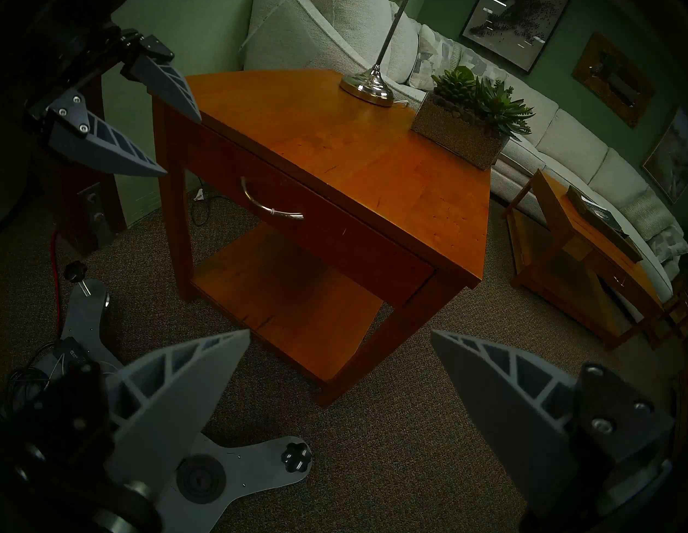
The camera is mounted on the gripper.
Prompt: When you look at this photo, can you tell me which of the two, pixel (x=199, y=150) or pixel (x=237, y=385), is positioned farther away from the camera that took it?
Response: Probably pixel (x=237, y=385).

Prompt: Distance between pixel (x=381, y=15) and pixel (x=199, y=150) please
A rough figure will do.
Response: It comes to 107 centimetres.

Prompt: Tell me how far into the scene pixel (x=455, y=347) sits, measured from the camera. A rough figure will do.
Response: Approximately 9 centimetres.

